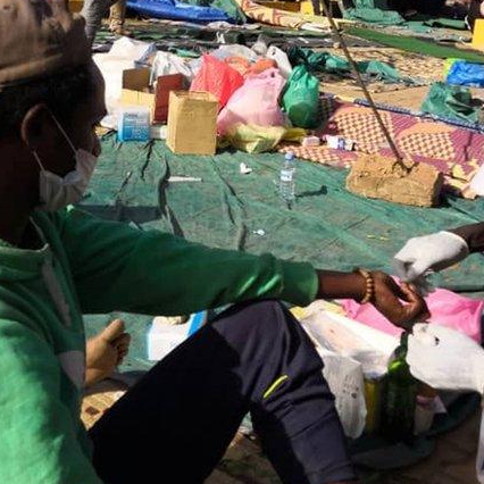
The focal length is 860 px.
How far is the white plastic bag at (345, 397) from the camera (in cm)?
263.1
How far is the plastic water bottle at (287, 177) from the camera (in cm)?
518.0
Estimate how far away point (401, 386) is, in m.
2.709
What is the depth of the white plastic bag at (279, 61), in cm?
703.7
